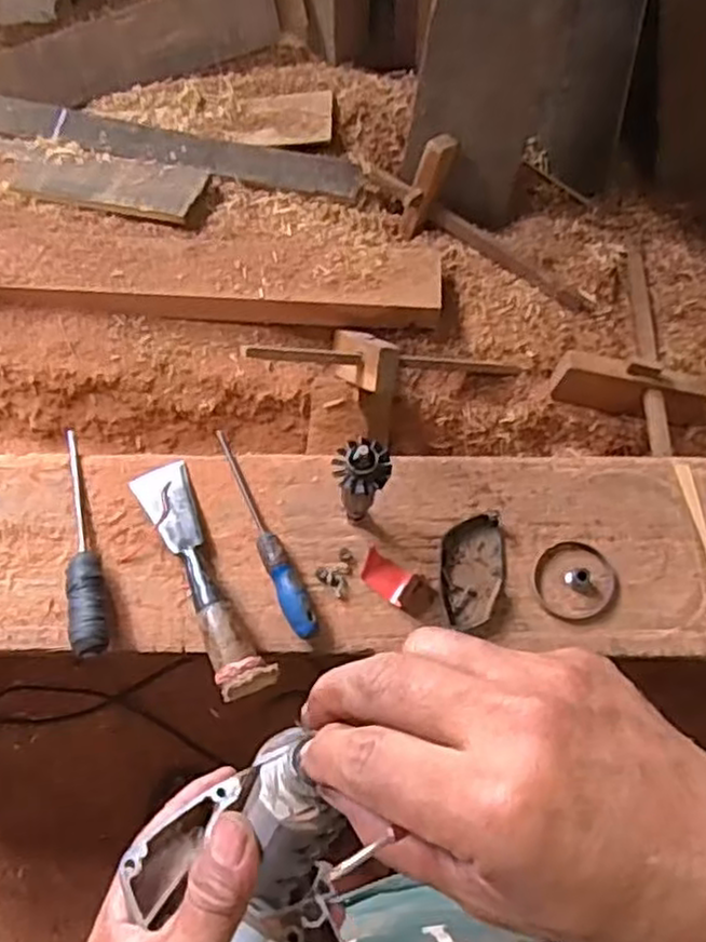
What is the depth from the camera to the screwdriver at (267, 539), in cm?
74.2
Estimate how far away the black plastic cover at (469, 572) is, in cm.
73.0
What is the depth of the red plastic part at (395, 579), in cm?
71.3
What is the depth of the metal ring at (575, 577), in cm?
72.5
